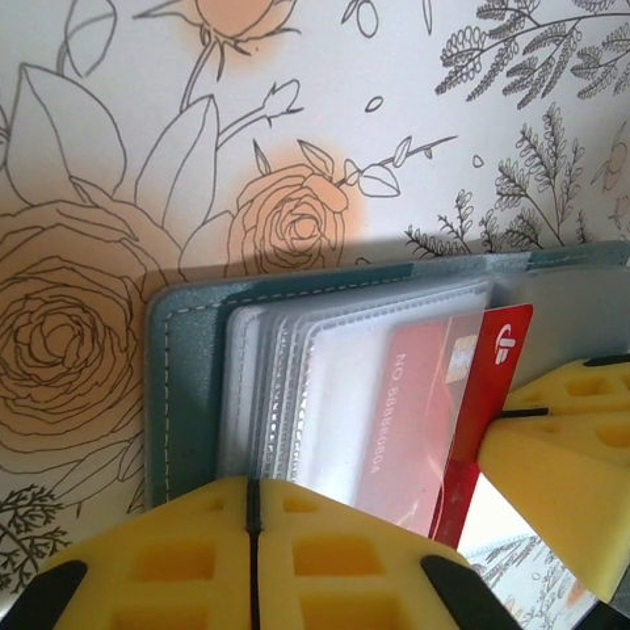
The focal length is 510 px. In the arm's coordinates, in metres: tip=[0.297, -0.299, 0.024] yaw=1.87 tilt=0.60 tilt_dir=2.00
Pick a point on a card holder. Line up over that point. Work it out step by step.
Card holder: pixel (184, 395)
Spot straight below the gripper: (225, 475)
Offset right in the image: about -0.009 m
Offset up in the image: about 0.023 m
Image right, in the arm's axes = (cos(yaw), sin(yaw)) = (cos(1.87), sin(1.87)) = (-0.295, 0.956)
Image up, in the arm's axes = (-sin(yaw), cos(yaw)) = (-0.956, -0.295)
Move = offset right * image right + offset up * image up = -0.009 * (-0.295, 0.956) + 0.023 * (-0.956, -0.295) = (-0.019, -0.015) m
Target = tip + move = (0.297, -0.299) + (-0.019, -0.015) = (0.278, -0.314) m
Distance to move = sqrt((-0.019)^2 + (-0.015)^2) = 0.024 m
Already lined up (within 0.02 m)? 0.024 >= 0.02, so no
